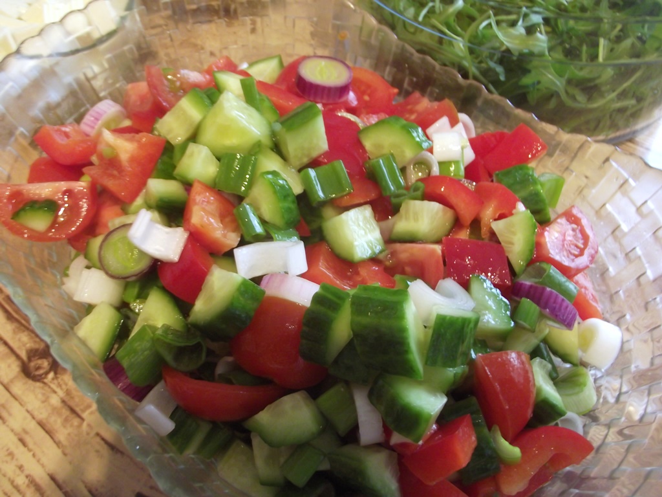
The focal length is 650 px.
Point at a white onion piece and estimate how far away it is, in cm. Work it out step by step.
Pixel: (271, 258)
Endpoints: (234, 260), (305, 256)
Span in the image = √((305 - 234)² + (260 - 256)²) = 71 px
Physical span ≈ 2.5 cm
Depth = focal length × physical span / span in the image = 650 × 2.5 / 71 = 22.9 cm
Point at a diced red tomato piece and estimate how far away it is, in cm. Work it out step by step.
Pixel: (218, 396)
Endpoints: (165, 387), (284, 393)
Span in the image = √((284 - 165)² + (393 - 387)²) = 119 px
Physical span ≈ 4.0 cm
Depth = focal length × physical span / span in the image = 650 × 4.0 / 119 = 21.8 cm
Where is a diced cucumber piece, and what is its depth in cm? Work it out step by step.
Pixel: (388, 331)
Endpoints: (364, 285), (414, 378)
Span in the image = √((414 - 364)² + (378 - 285)²) = 106 px
Physical span ≈ 3.2 cm
Depth = focal length × physical span / span in the image = 650 × 3.2 / 106 = 19.6 cm
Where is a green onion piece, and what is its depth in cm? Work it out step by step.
Pixel: (550, 279)
Endpoints: (526, 268), (576, 292)
Span in the image = √((576 - 526)² + (292 - 268)²) = 55 px
Physical span ≈ 2.1 cm
Depth = focal length × physical span / span in the image = 650 × 2.1 / 55 = 24.8 cm
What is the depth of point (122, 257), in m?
0.234
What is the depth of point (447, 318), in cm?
19.8
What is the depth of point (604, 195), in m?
0.301
